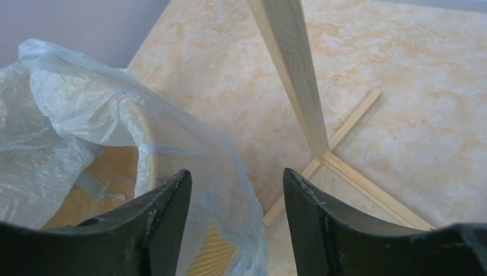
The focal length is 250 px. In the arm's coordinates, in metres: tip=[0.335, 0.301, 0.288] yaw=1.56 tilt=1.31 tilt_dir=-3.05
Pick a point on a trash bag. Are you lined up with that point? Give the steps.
Trash bag: at (78, 107)
Spot straight below the gripper: (300, 220)
Error right in the picture ≈ -0.129 m
Error up in the picture ≈ 0.061 m
Picture right, in the arm's axes = (cos(yaw), sin(yaw)) = (cos(1.56), sin(1.56)) = (0.011, 1.000)
Picture up, in the arm's axes = (-sin(yaw), cos(yaw)) = (-1.000, 0.011)
Move = error right · picture right + error up · picture up = -0.129 · (0.011, 1.000) + 0.061 · (-1.000, 0.011) = (-0.062, -0.128) m
New position = tip + move = (0.335, 0.301) + (-0.062, -0.128) = (0.273, 0.173) m
Distance to move = √((-0.062)² + (-0.128)²) = 0.142 m
Lined up (within 0.02 m)? 0.142 ≥ 0.02, so no
